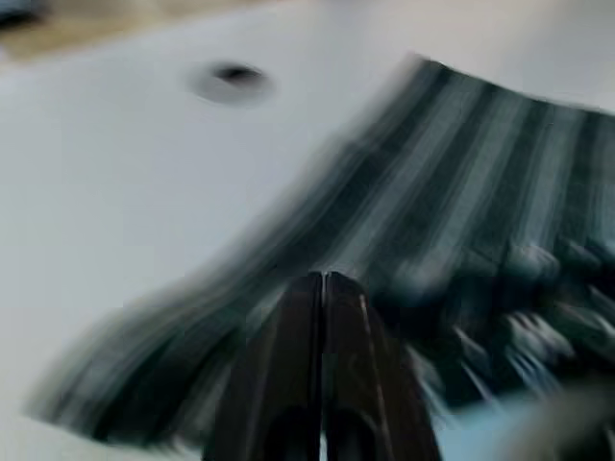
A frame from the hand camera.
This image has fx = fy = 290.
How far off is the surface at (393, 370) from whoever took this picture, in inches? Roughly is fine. 2in
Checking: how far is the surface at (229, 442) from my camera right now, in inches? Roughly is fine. 2in
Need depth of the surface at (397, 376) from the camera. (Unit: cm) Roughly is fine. 6cm
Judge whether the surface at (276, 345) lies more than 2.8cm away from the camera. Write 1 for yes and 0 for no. 1
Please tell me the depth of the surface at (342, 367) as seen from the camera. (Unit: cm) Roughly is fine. 6cm
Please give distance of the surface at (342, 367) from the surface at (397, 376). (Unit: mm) 11mm
